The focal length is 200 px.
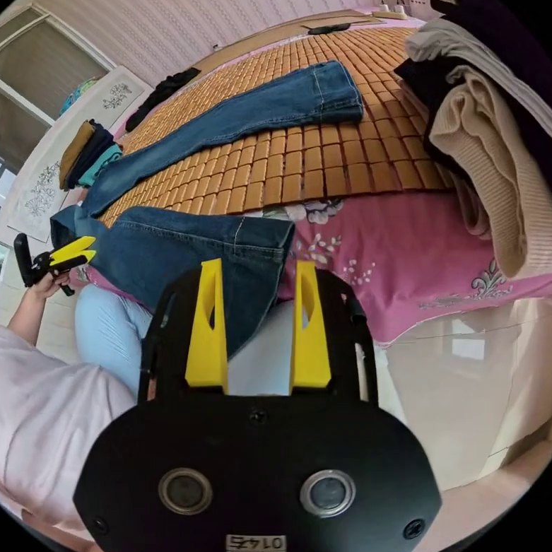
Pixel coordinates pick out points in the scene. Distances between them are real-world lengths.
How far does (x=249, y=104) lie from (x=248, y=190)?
0.25 metres

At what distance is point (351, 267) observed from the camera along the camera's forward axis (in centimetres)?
17.6

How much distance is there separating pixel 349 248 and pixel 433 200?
0.09 meters

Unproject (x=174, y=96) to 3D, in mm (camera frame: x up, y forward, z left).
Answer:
(915, 675, 504)

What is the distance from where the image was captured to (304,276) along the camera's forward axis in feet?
0.34

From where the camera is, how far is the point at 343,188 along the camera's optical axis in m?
0.18

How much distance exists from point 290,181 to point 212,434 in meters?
0.22

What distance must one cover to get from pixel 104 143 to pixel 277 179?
970 millimetres

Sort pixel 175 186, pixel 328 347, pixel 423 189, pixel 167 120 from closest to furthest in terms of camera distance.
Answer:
pixel 328 347
pixel 423 189
pixel 175 186
pixel 167 120

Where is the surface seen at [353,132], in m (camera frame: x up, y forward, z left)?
(0.167, 0.190, -0.096)

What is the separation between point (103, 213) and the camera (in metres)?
0.46

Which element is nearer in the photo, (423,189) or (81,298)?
(423,189)

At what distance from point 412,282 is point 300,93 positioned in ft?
1.09

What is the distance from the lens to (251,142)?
10.15 inches

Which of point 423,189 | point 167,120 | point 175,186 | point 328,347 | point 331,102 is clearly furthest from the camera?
point 167,120

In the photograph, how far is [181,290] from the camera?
88 mm

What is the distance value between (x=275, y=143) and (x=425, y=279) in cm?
24.4

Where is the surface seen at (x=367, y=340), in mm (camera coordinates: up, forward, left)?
(-26, 75, -38)

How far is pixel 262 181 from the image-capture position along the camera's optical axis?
0.726 feet

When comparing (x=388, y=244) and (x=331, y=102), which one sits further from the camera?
(x=331, y=102)

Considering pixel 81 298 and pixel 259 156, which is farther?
pixel 81 298

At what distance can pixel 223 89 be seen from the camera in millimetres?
415

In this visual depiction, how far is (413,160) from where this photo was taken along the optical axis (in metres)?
0.15
